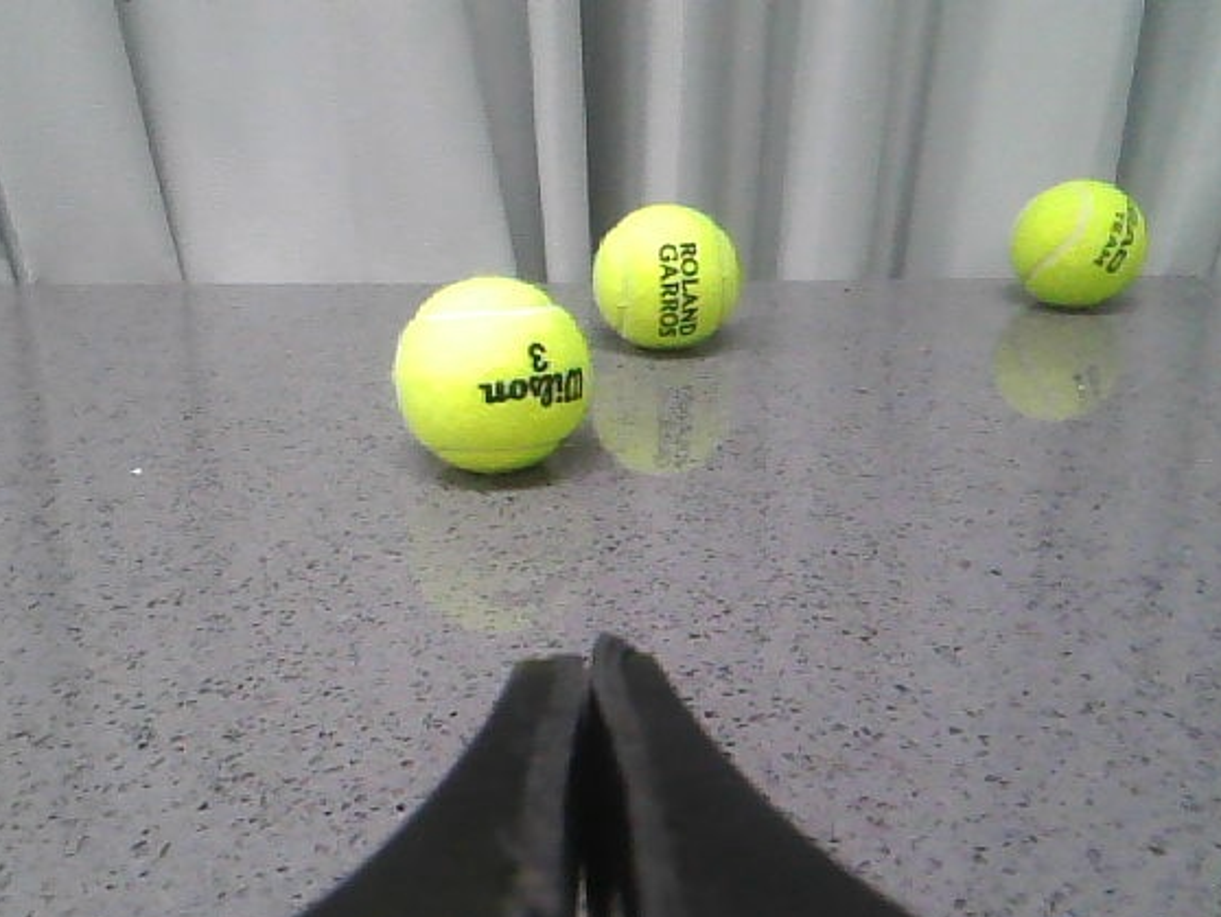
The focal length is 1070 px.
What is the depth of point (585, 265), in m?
0.644
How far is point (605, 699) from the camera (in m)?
0.106
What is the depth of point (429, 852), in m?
0.077
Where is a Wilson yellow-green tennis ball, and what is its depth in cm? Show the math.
Location: (491, 370)
Opposite edges: (421, 304), (559, 442)
Span in the image = √((559 - 421)² + (442 - 304)²) = 195 px
True span ≈ 6.6 cm
Depth = focal length × true span / span in the image = 1070 × 6.6 / 195 = 36.2 cm
